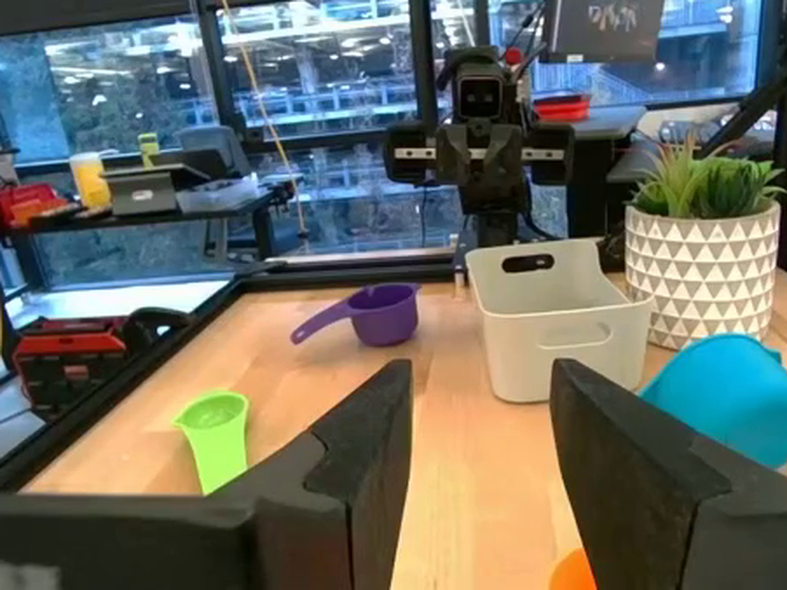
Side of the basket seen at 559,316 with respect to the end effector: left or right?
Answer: Hmm, right.
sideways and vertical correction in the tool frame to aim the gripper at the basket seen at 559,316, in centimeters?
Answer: It's 9 centimeters right and 11 centimeters down in the gripper's frame.
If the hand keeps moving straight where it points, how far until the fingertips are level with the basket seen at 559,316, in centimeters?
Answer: Close to 29 centimeters.
